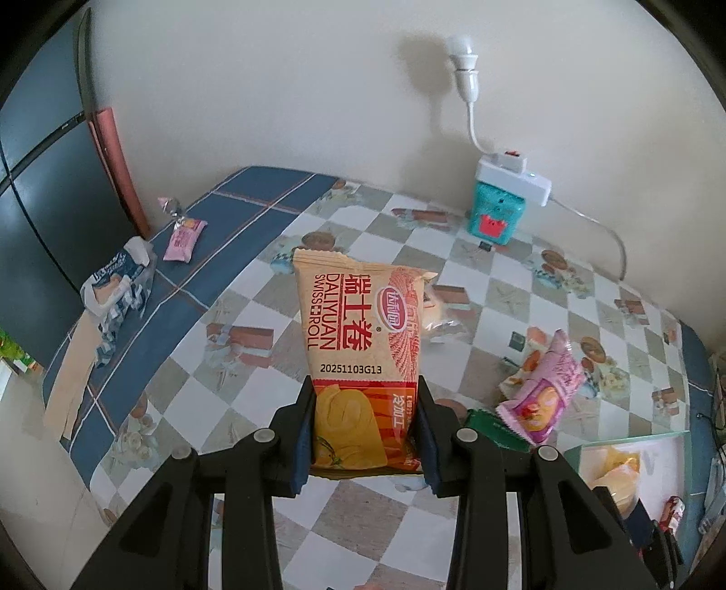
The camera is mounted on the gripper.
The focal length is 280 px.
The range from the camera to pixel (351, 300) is 0.11 m.
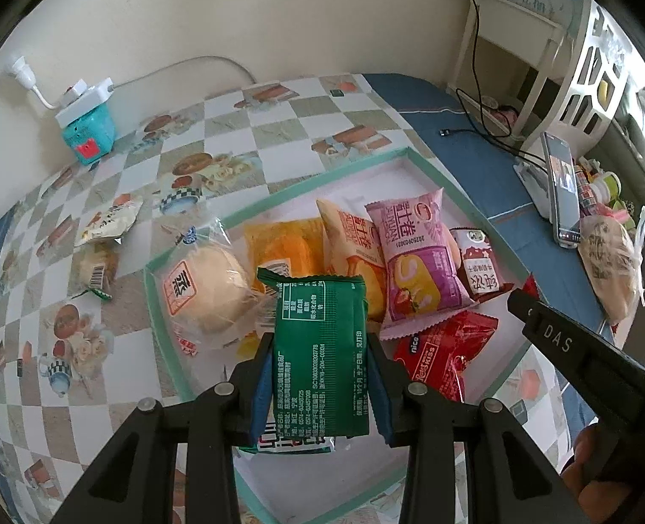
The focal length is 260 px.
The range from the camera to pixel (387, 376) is 0.08 m.
